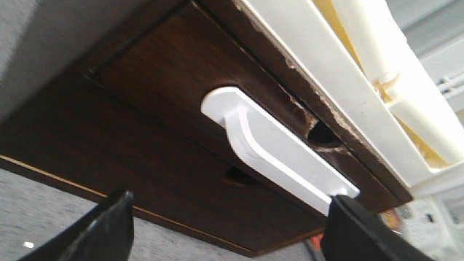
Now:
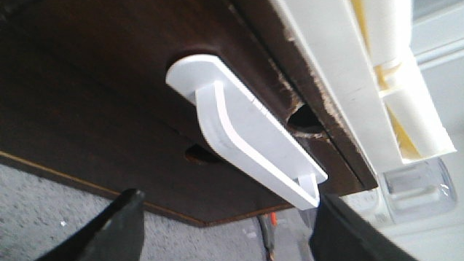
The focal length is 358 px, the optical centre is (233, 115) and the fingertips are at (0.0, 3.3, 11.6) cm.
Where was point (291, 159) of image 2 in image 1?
[318, 173]
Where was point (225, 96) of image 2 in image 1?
[248, 118]
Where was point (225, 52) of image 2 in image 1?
[243, 83]
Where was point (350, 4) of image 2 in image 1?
[335, 35]
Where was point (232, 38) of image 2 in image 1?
[247, 72]
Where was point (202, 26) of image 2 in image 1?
[223, 66]
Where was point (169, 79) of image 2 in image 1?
[203, 109]
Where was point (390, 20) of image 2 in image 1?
[373, 41]
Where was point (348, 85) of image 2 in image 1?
[354, 101]
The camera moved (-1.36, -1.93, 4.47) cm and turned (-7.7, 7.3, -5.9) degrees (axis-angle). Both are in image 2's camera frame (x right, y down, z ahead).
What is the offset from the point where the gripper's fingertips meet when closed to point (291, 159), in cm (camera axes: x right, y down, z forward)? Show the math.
In image 1: (318, 173)
Lens distortion: small
Corrected for the turn = (318, 173) rotated by (7.7, -7.3, 5.9) degrees = (266, 130)
Disparity in y = 130 - 159 = -29 px
Pixels from centre = 130 - 115 = 15 px
Depth = (focal length * move down - pixels from centre * move ahead) / disparity = (358 * (-1.93) - 15 * 4.47) / (-29) = (-690.94 - 67.05) / (-29) = -757.99 / (-29) = 26.1 cm
Right of the camera = (x - centre x) * depth / focal length = (291 - 233) * 26.1 / 358 = 4.2 cm
Down from the camera = (y - centre y) * depth / focal length = (159 - 115) * 26.1 / 358 = 3.2 cm
Offset = (right, down, depth) - fingertips = (4.2, 3.2, 26.1) - (0.0, 3.3, 11.6) = (4.2, -0.1, 14.5) cm
Between the fingers? no
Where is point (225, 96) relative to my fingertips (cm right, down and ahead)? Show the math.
In image 1: (248, 118)
Lens distortion: small
Corrected for the turn = (248, 118) rotated by (7.7, -7.3, 5.9) degrees = (204, 69)
Disparity in y = 69 - 96 = -27 px
Pixels from centre = 69 - 115 = -46 px
Depth = (focal length * move down - pixels from centre * move ahead) / disparity = (358 * (-1.93) - (-46) * 4.47) / (-27) = (-690.94 - (-205.62)) / (-27) = -485.32 / (-27) = 18.0 cm
Right of the camera = (x - centre x) * depth / focal length = (225 - 233) * 18.0 / 358 = -0.4 cm
Down from the camera = (y - centre y) * depth / focal length = (96 - 115) * 18.0 / 358 = -1.0 cm
Offset = (right, down, depth) - fingertips = (-0.4, -1.0, 18.0) - (0.0, 3.3, 11.6) = (-0.4, -4.3, 6.4) cm
Between the fingers? no
